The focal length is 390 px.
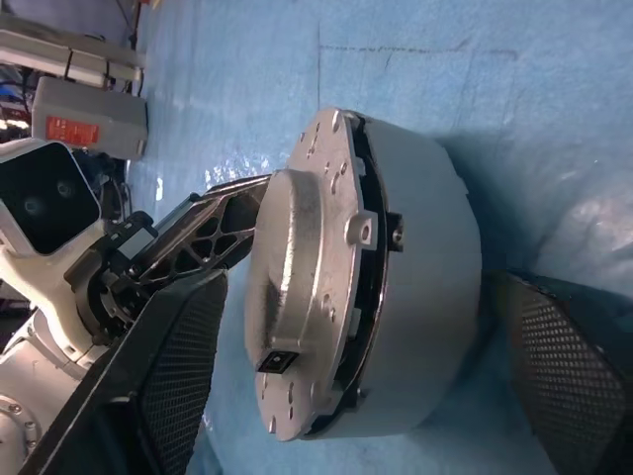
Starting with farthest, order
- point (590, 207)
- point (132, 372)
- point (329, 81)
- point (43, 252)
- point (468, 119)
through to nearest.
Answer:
point (329, 81) > point (43, 252) > point (468, 119) > point (590, 207) > point (132, 372)

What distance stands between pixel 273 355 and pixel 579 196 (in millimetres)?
80

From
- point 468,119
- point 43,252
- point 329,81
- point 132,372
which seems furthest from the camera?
point 329,81

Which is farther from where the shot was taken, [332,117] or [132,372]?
[332,117]

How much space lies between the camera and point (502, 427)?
9.4cm

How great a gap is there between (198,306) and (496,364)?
74 millimetres

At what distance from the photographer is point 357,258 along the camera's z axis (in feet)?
0.25

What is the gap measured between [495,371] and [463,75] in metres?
0.08

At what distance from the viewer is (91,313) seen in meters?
0.16

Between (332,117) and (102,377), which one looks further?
(332,117)

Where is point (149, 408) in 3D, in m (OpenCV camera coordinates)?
(-0.025, 0.027, 0.061)

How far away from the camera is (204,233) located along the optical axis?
14.9 cm

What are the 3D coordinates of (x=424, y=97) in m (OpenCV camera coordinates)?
(0.038, -0.047, 0.130)

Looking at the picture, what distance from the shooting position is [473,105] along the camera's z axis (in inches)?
4.43

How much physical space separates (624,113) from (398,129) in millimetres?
46

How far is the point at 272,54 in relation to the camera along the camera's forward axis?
0.24 m

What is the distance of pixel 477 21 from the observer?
0.371ft

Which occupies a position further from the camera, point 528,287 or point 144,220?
point 144,220

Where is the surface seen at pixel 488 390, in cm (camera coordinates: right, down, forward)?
(4.5, 3.8, 9.8)

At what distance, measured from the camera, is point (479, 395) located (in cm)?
9.9

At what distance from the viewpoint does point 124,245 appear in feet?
0.53

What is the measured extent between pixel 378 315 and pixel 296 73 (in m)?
0.17

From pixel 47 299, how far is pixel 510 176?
17.7 cm
